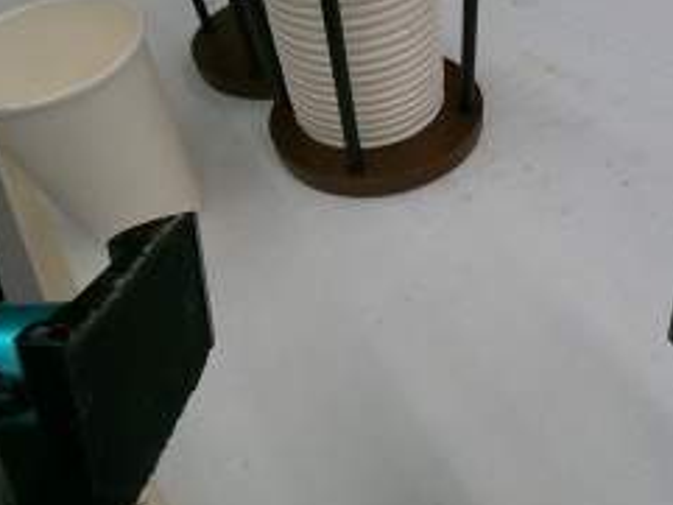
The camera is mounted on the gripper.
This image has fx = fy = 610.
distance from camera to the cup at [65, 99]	20.8 cm
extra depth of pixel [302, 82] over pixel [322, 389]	5.0 cm
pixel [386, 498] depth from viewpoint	18.9 cm
